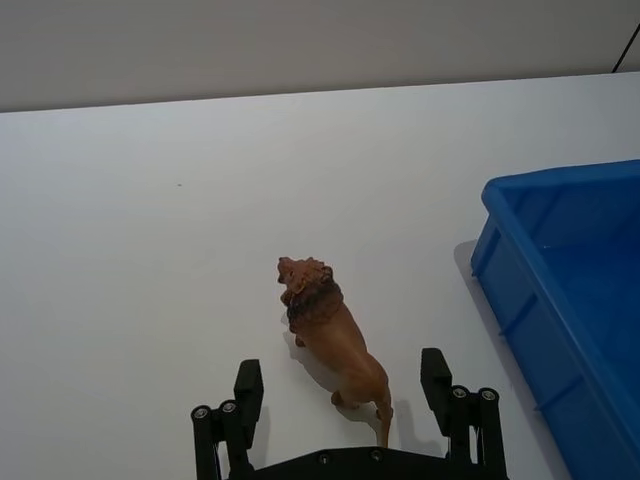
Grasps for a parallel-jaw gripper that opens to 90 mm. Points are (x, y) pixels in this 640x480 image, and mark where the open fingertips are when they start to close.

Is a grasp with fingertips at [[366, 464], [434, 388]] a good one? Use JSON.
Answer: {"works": false, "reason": "slips"}

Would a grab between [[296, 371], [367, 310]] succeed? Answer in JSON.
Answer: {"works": true}

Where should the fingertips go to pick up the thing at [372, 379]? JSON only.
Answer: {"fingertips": [[295, 372], [367, 308]]}

